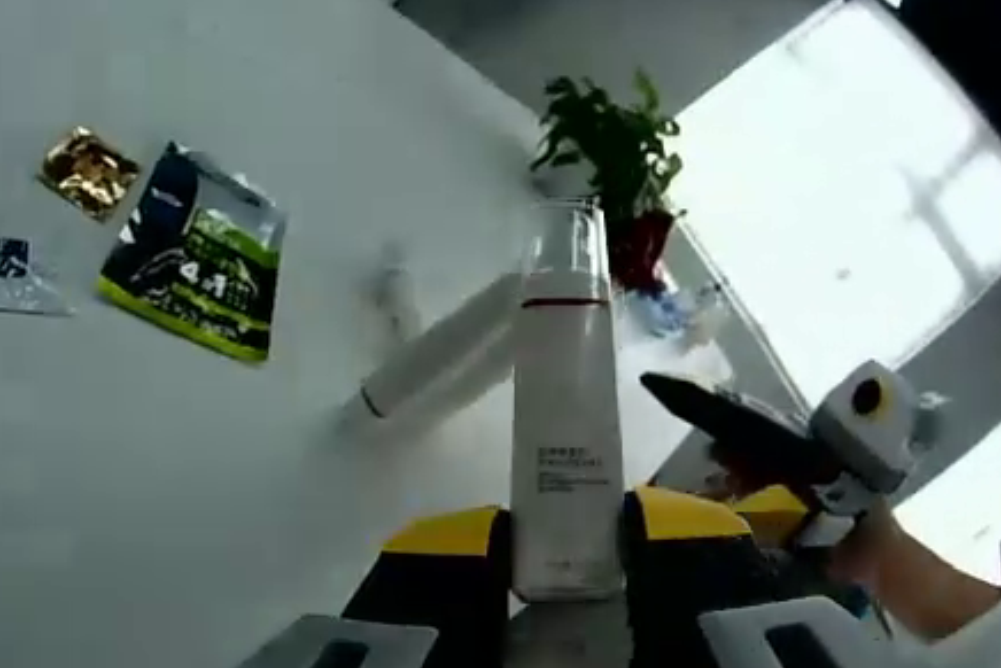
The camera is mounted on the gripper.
**depth from camera for the white bottle at (x=565, y=405)
Give it in cm. Leave out the unit.**
11.7

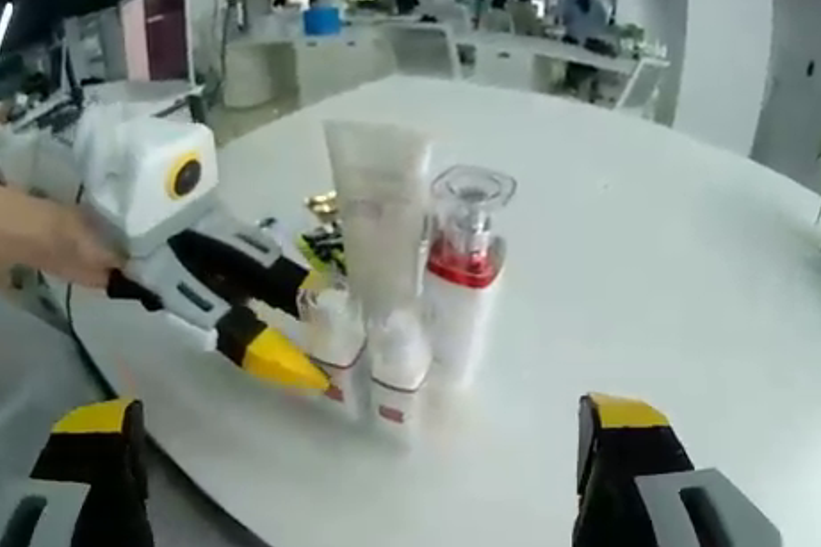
**depth from camera for the small bottle at (x=467, y=253)
Give it in cm. Leave out the unit.**
18.4

